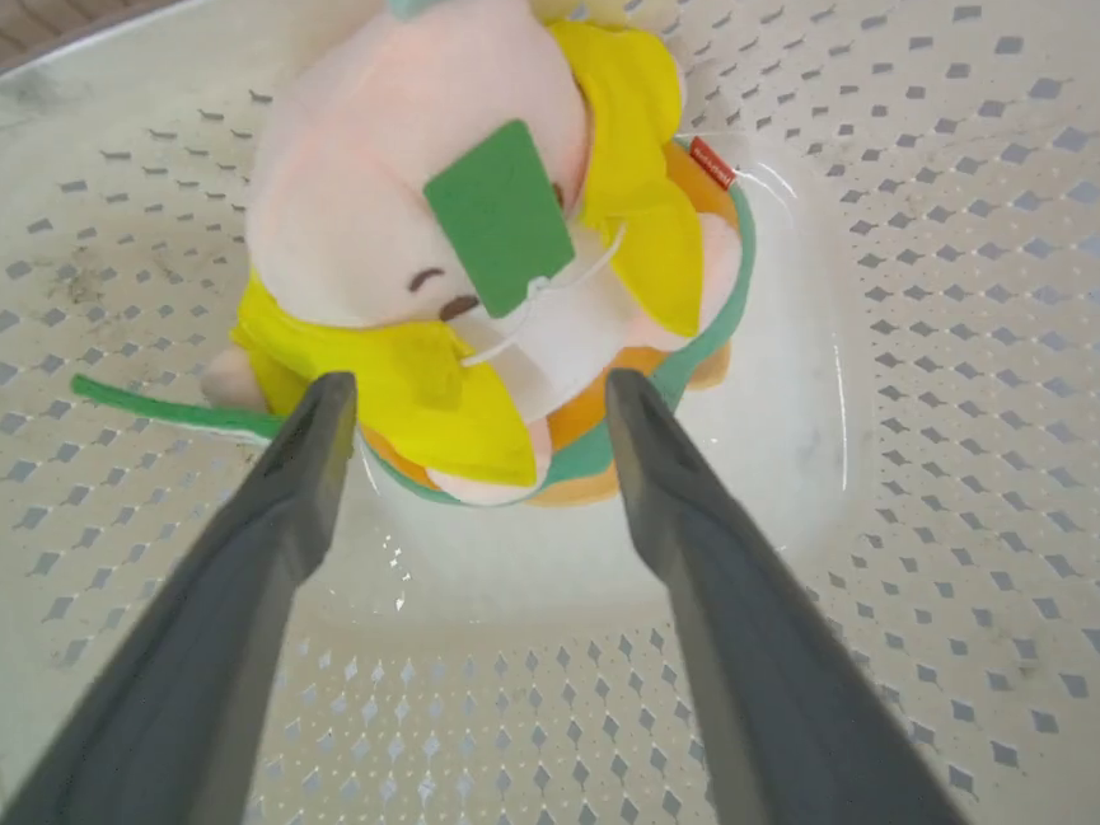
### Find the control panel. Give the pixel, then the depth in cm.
This image doesn't seem to have a control panel in it.

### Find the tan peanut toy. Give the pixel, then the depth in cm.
I don't see the tan peanut toy anywhere in the frame.

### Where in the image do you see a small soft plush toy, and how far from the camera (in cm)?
(399, 228), 10.9 centimetres

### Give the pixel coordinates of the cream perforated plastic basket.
(959, 290)

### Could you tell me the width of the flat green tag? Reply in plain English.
Measured across, the flat green tag comes to 2.1 centimetres.

